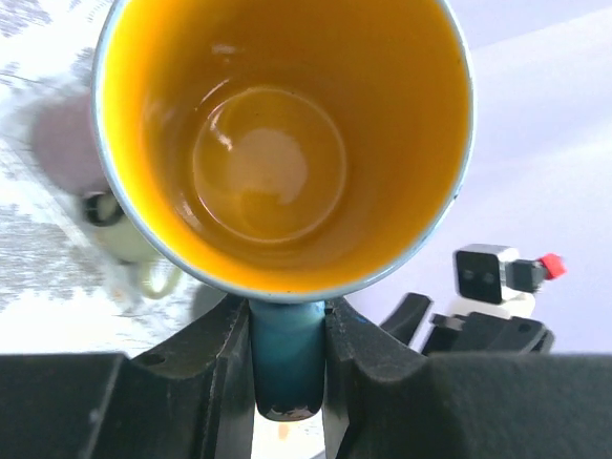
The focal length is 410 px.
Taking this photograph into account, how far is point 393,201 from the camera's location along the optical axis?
0.405ft

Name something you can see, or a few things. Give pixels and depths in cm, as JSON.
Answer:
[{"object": "mug", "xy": [285, 137], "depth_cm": 14.9}]

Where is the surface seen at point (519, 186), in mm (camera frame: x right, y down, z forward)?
(386, -78, 755)

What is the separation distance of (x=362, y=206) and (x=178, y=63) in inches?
2.80

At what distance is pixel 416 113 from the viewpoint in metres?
0.118

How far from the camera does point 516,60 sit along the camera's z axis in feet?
2.574

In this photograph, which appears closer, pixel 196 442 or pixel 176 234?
pixel 196 442

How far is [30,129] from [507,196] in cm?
73.7

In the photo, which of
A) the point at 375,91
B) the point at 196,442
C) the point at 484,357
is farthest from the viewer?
the point at 375,91

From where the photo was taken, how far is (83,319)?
1.231 ft

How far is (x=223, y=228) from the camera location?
14.8 cm

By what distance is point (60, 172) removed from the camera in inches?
14.36

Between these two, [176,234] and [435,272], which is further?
[435,272]

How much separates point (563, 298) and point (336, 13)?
74.5cm

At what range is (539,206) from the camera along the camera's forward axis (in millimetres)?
736

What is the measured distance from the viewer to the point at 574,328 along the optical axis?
2.246 feet

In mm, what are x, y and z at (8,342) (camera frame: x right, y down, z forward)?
(-239, 91, 319)

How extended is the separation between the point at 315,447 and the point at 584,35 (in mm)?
856
